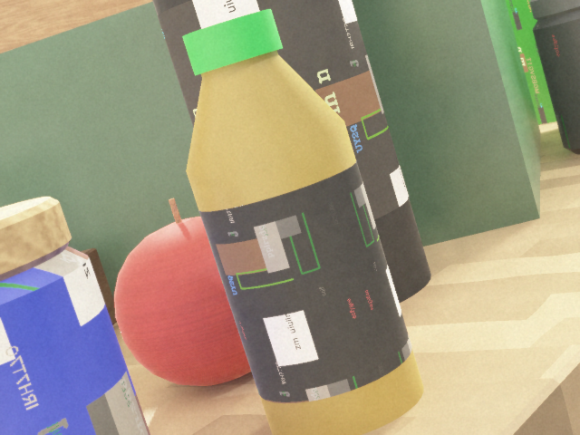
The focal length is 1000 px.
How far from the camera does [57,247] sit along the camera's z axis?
27.6cm

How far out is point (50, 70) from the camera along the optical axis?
575 mm

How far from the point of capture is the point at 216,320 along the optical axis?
0.385 meters

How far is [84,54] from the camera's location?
56.8cm

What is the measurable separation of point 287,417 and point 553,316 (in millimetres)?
113

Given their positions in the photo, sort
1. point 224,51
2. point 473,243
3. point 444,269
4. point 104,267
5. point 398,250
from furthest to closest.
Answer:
point 104,267 → point 473,243 → point 444,269 → point 398,250 → point 224,51

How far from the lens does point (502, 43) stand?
1.973 ft

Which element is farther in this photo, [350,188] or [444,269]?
[444,269]

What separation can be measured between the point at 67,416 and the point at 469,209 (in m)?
0.317

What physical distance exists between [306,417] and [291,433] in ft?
0.033

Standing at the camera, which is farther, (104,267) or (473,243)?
(104,267)

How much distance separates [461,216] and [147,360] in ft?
0.693

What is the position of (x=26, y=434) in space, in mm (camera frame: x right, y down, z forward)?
(-68, 56, 260)

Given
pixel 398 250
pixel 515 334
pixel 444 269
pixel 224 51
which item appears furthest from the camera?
pixel 444 269

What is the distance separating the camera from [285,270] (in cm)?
31.1

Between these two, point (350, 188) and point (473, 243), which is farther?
point (473, 243)

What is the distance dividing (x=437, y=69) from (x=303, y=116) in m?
0.228

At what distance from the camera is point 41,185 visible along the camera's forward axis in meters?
0.594

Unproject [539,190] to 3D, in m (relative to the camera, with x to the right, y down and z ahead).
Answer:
(0.147, -0.016, 0.591)

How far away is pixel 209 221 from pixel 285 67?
55 mm

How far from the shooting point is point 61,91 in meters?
0.577

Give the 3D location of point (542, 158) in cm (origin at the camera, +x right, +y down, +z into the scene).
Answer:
(17.6, -4.1, 69.8)

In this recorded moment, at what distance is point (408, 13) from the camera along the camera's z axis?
0.520m
